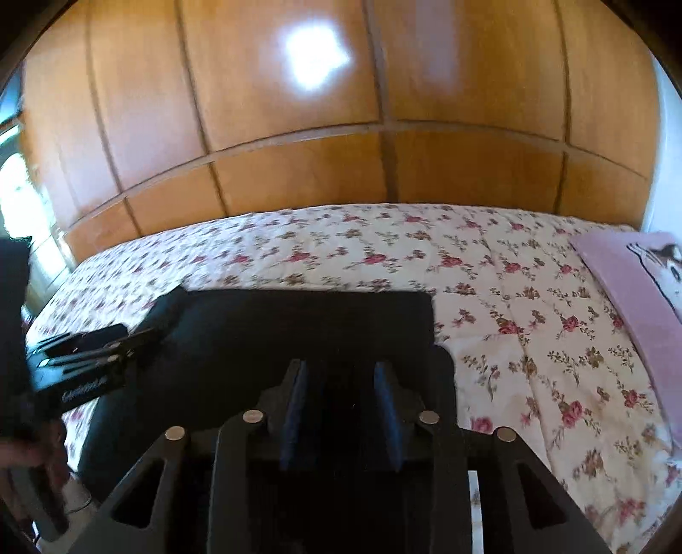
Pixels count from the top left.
Tell me the distance between the camera and the point at (x=329, y=274). (in centimeters)

The range from the camera to the point at (x=329, y=274) is 31.2 cm.

Would you say the point at (x=458, y=178) or the point at (x=387, y=253) is farther from the camera?

Of the pair the point at (x=458, y=178) and the point at (x=387, y=253), the one farther out is the point at (x=458, y=178).

How far off is the point at (x=417, y=135) from whoever took this picture, in centimeters?

The distance between the lens and the point at (x=417, y=135) is 39.6 cm.

How much distance separates the camera from the point at (x=559, y=287), in centimeters?

The point at (x=559, y=287) has a depth from the camera of 24.9 cm.

How far into the scene is the point at (x=231, y=127), counting from the camera, in centimeters?

The point at (x=231, y=127) is at a depth of 42.7 cm.

